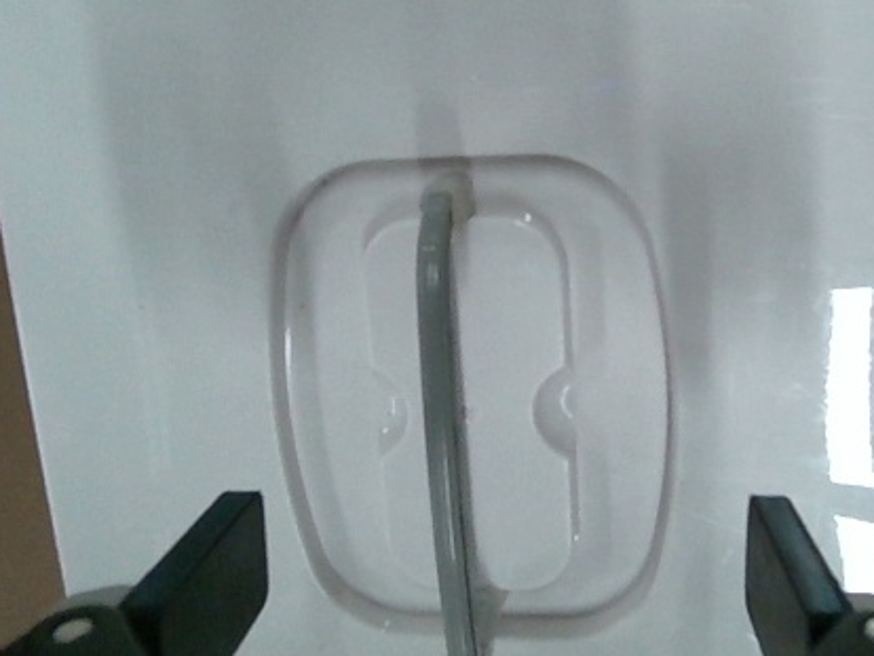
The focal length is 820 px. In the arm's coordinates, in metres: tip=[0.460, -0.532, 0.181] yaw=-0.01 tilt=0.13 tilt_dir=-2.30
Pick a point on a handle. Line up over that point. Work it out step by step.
Handle: pixel (469, 600)
Going straight down, the gripper lands at: (529, 452)
Offset right in the picture ≈ -0.016 m
Offset up in the picture ≈ -0.038 m
Picture right, in the arm's axes = (cos(yaw), sin(yaw)) = (cos(-0.01), sin(-0.01)) = (1.000, -0.010)
Picture up, in the arm's axes = (-sin(yaw), cos(yaw)) = (0.010, 1.000)
Move = offset right × picture right + offset up × picture up = -0.016 × (1.000, -0.010) + (-0.038) × (0.010, 1.000) = (-0.016, -0.038) m
Goal = tip + move = (0.460, -0.532) + (-0.016, -0.038) = (0.444, -0.570) m
Length of the move = √((-0.016)² + (-0.038)²) = 0.041 m
Lined up to begin with (within 0.02 m)? 0.041 ≥ 0.02, so no
